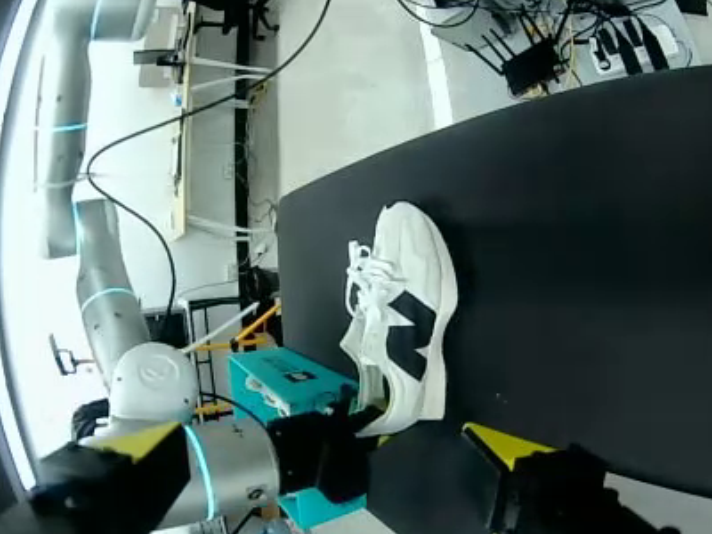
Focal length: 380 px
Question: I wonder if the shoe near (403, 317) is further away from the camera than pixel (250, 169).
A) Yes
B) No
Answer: B

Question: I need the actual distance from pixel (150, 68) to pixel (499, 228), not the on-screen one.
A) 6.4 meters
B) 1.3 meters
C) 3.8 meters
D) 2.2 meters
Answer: C

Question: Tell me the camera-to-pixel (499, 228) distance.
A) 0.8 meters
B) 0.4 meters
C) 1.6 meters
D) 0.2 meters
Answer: B

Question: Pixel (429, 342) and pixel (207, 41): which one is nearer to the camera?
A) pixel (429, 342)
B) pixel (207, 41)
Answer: A

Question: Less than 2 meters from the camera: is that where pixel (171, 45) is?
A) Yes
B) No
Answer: B

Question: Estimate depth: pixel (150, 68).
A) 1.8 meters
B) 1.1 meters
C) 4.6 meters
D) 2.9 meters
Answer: D

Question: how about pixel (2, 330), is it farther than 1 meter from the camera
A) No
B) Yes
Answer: B

